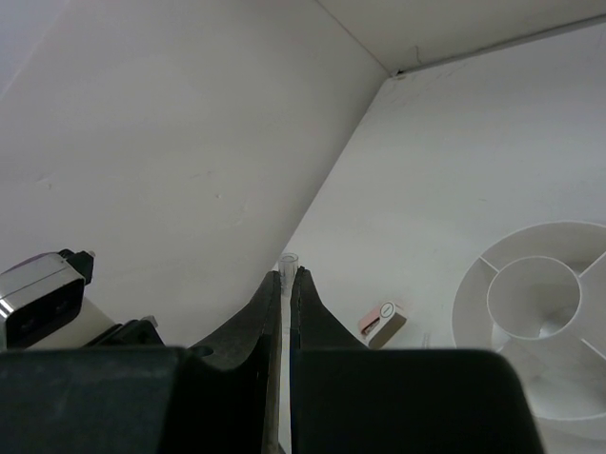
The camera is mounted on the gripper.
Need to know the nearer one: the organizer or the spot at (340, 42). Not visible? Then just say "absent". the organizer
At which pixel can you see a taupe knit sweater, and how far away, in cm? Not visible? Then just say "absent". absent
